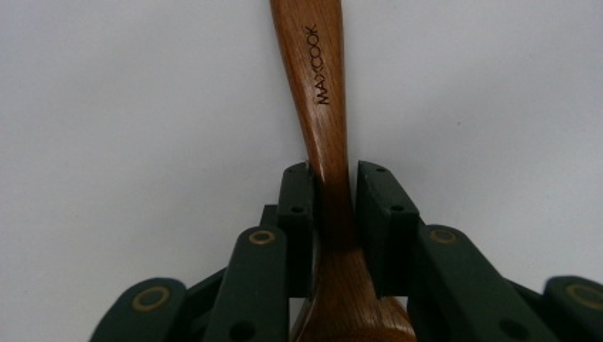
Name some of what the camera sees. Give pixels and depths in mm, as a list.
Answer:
- handle (313, 86): 87 mm

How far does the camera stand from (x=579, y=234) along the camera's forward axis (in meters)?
0.113

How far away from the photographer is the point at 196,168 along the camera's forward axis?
0.109 m

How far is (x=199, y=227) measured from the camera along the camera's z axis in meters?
0.109

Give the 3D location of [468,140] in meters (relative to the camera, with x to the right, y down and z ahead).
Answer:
(0.061, -0.011, 0.112)

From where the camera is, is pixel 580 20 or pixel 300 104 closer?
pixel 300 104

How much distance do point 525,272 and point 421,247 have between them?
7.7 cm

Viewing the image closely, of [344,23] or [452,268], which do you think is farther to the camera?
[344,23]

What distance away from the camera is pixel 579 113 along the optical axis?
0.113 m

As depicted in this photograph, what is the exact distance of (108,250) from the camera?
10.8 cm

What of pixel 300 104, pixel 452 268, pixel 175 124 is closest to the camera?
pixel 452 268

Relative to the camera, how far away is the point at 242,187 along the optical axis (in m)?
0.109

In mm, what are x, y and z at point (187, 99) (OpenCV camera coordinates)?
(-40, -25, 109)

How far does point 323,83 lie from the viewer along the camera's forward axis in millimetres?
87

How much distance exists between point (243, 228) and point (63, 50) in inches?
3.50

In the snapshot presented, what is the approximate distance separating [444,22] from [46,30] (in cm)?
14.2

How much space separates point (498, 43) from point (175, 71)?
0.117 meters

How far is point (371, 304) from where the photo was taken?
85 millimetres
